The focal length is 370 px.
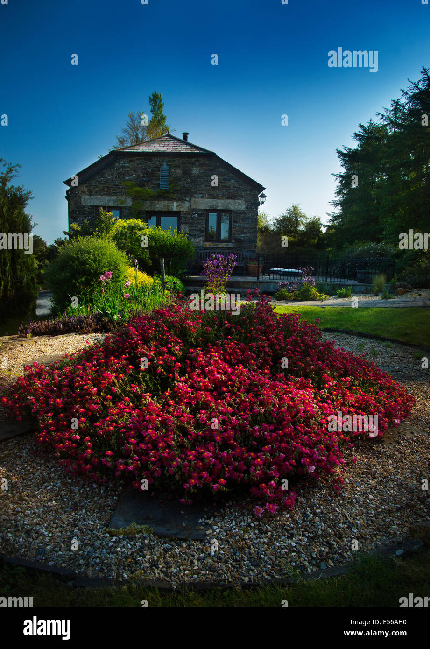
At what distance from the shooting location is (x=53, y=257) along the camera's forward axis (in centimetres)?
2042

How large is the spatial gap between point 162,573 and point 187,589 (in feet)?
0.67

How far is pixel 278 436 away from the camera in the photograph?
9.75 ft

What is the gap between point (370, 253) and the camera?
23844 millimetres

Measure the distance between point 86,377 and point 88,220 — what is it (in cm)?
1686

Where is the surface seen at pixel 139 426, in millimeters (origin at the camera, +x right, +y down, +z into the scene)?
(-619, 831, 3035)

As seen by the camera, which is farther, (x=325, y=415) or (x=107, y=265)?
(x=107, y=265)

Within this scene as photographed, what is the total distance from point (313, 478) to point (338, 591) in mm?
1019

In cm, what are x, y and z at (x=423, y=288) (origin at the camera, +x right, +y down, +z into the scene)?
(821, -140, 1459)

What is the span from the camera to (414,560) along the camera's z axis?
219cm

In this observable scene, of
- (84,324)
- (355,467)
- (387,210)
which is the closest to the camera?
(355,467)

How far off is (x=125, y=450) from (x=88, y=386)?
958mm

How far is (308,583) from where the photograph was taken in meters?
2.05

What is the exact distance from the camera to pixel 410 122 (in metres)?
19.1

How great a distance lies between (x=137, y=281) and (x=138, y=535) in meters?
7.81

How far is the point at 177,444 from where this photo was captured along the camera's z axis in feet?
9.62

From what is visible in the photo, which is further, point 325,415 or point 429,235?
point 429,235

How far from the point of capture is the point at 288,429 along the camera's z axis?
3.01 metres

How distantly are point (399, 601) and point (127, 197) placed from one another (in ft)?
63.3

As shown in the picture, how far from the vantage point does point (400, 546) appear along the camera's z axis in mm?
2305

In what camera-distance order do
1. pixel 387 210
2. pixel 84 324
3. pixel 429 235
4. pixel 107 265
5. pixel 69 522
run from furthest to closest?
pixel 387 210 > pixel 429 235 > pixel 107 265 > pixel 84 324 > pixel 69 522

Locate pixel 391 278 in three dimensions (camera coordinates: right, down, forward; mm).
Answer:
(8528, -2245, 17922)
